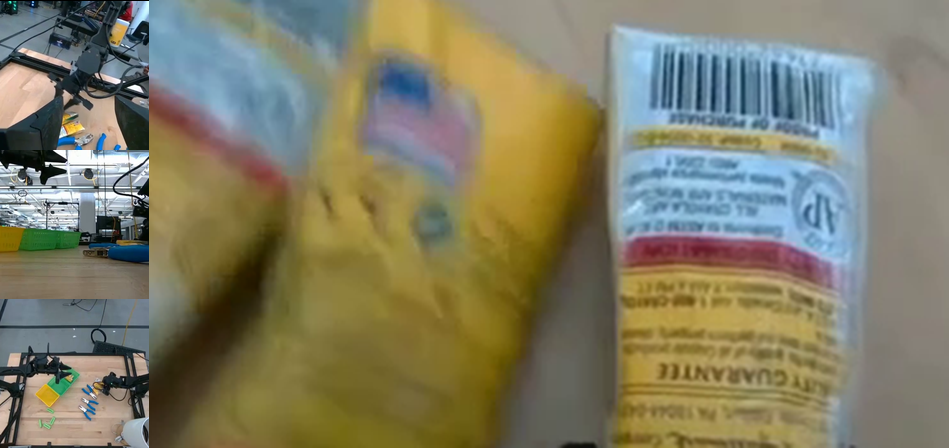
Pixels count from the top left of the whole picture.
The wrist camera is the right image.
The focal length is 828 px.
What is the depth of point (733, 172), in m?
0.096
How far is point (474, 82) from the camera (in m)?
0.100
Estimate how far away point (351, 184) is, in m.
0.092
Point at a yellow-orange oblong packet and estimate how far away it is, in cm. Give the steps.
Location: (725, 329)
Endpoints: (613, 406), (849, 408)
Size in the image = √((849 − 613)² + (408 − 406)²) = 236 px
Actual size ≈ 2.7 cm
Distance = focal length × actual size / size in the image = 828 × 2.7 / 236 = 9.5 cm
